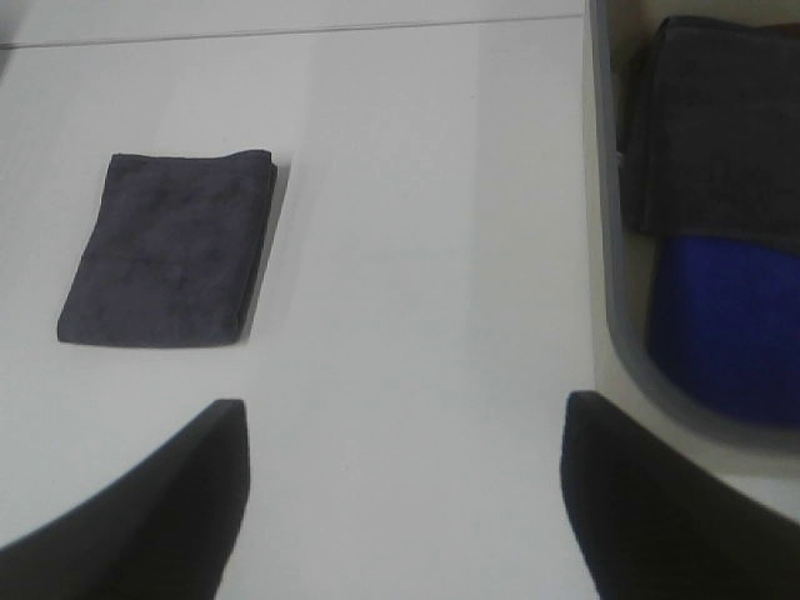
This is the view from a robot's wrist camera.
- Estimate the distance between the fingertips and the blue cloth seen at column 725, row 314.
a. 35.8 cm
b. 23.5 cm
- a.
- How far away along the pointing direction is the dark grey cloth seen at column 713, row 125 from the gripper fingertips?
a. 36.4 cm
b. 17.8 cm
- a.
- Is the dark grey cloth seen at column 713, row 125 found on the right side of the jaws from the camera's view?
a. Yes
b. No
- a.
